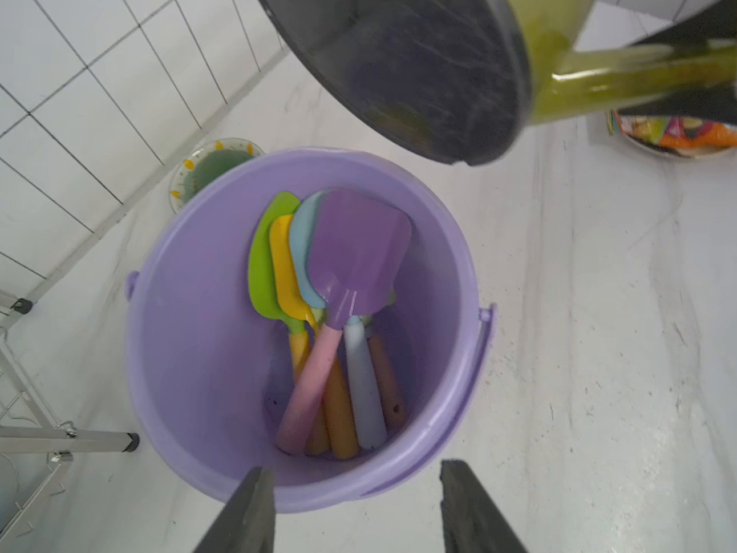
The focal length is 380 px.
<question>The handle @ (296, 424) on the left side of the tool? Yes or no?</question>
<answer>Yes.</answer>
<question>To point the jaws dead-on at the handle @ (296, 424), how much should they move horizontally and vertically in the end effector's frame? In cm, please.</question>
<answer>Left 4 cm, down 15 cm.</answer>
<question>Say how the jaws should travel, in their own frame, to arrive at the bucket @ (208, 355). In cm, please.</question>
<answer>Left 10 cm, down 10 cm, forward 16 cm.</answer>
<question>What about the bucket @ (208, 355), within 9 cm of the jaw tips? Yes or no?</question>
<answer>No.</answer>
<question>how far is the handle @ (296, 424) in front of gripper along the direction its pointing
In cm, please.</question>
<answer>15 cm.</answer>
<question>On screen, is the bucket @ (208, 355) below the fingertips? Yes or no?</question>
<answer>No.</answer>
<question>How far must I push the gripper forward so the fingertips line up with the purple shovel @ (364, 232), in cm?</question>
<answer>18 cm.</answer>
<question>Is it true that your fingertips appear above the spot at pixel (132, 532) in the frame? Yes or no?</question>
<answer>Yes.</answer>
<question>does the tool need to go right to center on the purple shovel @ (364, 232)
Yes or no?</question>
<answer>Yes.</answer>
